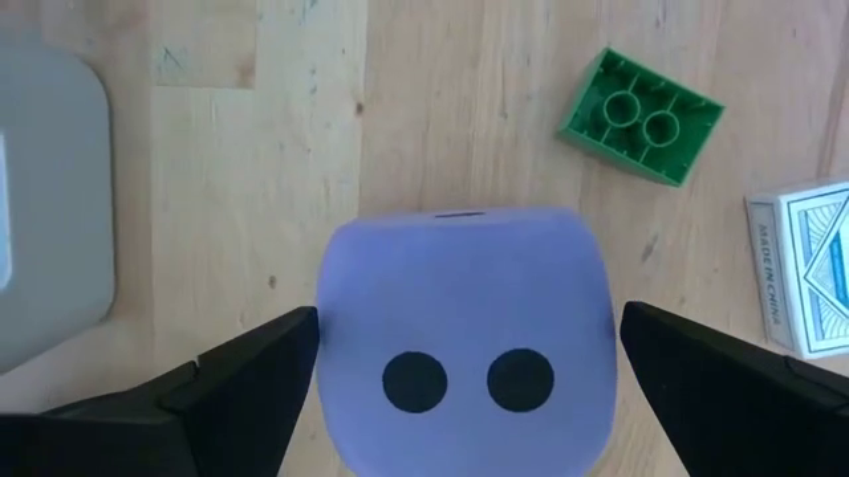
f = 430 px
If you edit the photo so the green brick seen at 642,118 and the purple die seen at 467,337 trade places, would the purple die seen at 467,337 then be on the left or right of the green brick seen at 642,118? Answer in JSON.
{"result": "right"}
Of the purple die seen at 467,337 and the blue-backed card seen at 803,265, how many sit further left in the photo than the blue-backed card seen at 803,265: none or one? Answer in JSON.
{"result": "one"}
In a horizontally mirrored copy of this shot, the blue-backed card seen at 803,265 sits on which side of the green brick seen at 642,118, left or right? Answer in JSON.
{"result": "left"}
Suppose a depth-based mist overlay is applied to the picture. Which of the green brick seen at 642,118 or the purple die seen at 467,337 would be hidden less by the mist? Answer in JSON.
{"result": "the purple die"}
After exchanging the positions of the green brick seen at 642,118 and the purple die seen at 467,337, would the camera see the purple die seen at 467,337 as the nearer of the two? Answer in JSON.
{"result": "no"}
